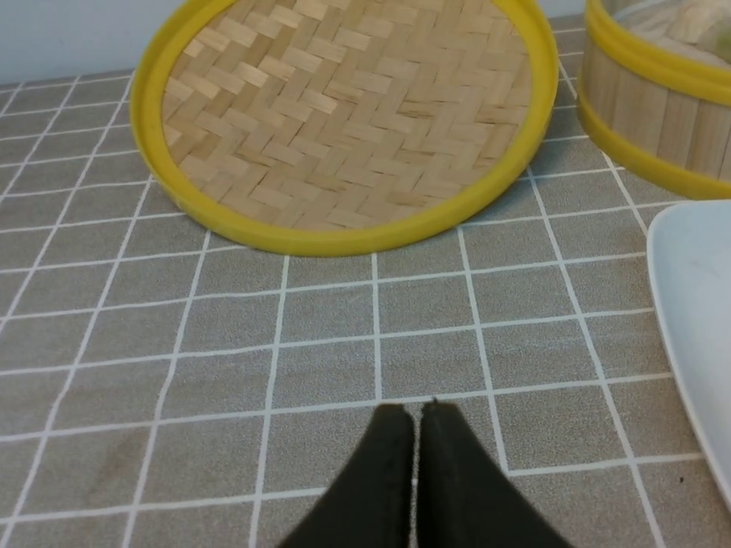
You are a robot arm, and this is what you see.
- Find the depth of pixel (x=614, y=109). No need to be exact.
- 40 cm
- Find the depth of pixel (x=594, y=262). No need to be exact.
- 35 cm
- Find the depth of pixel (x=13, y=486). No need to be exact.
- 28 cm
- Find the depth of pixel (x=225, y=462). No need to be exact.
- 28 cm
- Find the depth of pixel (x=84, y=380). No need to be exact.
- 32 cm
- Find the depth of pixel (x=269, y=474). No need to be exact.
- 27 cm
